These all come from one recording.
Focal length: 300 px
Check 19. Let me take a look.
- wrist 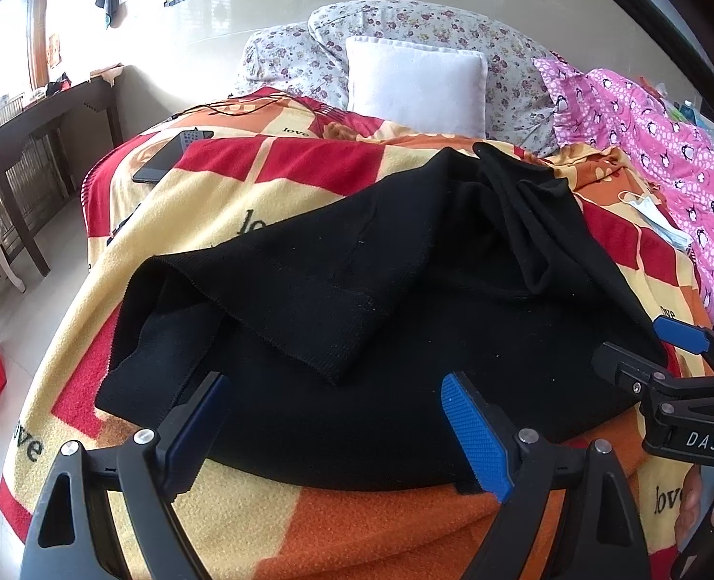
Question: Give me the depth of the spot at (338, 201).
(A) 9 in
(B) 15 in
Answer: A

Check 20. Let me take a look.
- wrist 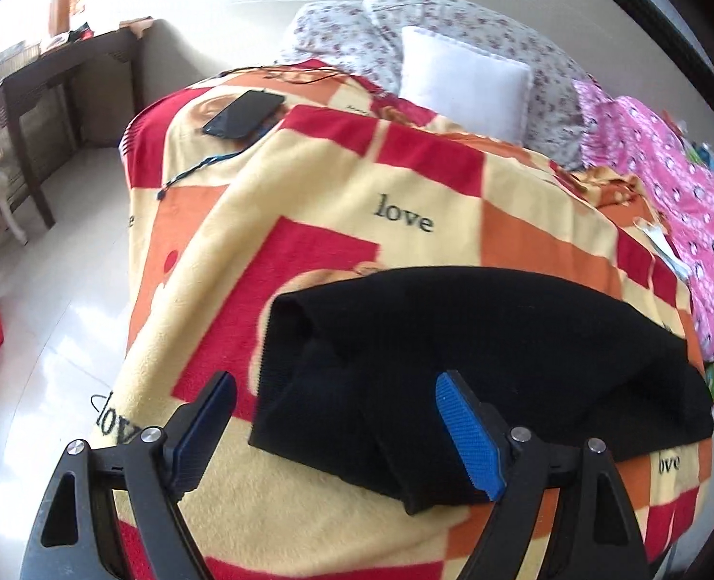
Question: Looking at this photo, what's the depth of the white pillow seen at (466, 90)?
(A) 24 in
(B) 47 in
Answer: A

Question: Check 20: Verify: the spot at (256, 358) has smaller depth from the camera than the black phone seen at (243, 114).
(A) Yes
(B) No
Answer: A

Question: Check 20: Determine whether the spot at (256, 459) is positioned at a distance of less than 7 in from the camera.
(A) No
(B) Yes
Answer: B

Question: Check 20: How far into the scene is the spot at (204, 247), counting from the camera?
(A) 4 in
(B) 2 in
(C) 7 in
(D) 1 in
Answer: C

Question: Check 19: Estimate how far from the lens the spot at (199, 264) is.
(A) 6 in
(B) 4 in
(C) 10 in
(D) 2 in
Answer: A

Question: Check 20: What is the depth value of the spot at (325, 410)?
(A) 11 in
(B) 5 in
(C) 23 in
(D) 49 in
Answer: B

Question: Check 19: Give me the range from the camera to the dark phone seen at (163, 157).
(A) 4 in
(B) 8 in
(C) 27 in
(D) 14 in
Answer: D

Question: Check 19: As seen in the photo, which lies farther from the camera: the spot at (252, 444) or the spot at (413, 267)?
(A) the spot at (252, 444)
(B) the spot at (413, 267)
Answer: B

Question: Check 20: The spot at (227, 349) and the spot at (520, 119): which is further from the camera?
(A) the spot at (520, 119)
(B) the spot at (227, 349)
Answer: A

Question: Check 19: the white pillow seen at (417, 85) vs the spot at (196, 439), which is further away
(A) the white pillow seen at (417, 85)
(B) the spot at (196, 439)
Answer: A

